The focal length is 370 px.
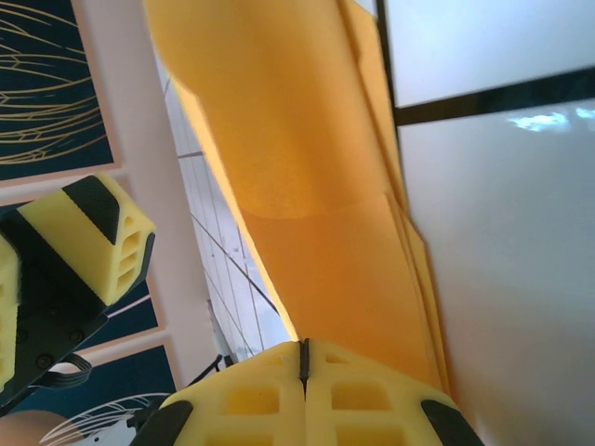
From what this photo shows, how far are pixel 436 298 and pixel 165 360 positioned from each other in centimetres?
82.9

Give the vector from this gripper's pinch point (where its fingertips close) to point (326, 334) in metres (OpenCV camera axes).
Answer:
(0.006, -0.006, 0.002)

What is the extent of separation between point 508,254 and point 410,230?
2.3cm

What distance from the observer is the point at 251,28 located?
8.2cm

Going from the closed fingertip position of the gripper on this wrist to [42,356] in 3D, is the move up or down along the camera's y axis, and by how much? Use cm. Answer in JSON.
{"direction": "down", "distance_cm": 2.1}

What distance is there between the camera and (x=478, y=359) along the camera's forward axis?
74 millimetres

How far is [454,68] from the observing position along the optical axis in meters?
0.063

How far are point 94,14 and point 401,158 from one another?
2.504 ft

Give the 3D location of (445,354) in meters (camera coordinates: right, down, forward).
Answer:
(0.034, 0.029, 0.084)

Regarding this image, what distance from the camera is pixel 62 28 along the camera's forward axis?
626 mm

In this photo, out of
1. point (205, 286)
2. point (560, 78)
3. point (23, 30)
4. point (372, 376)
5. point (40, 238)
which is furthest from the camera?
point (205, 286)

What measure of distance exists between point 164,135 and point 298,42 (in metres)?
0.692

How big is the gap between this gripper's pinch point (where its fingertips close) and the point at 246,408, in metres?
0.024

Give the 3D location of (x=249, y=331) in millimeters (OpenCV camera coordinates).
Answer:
(-45, 99, 350)

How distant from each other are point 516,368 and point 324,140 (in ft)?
0.198

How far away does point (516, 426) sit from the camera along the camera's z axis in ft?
0.228

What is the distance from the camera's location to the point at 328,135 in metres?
0.086

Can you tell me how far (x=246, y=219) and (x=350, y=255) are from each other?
27 mm

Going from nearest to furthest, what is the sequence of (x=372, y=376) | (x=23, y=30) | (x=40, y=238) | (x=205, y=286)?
(x=372, y=376) < (x=40, y=238) < (x=23, y=30) < (x=205, y=286)

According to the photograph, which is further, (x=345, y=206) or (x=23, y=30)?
(x=23, y=30)

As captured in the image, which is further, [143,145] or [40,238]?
[143,145]

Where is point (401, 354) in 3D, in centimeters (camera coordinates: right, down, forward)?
(2.5, 3.1, 9.0)

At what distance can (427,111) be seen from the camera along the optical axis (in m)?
0.071

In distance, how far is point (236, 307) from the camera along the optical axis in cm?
39.3

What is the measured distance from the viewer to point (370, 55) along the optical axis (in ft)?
0.258

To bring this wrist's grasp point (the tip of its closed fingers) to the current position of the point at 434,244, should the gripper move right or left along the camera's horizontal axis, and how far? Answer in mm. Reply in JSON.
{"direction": "right", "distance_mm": 27}

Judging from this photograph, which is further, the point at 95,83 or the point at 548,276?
the point at 95,83
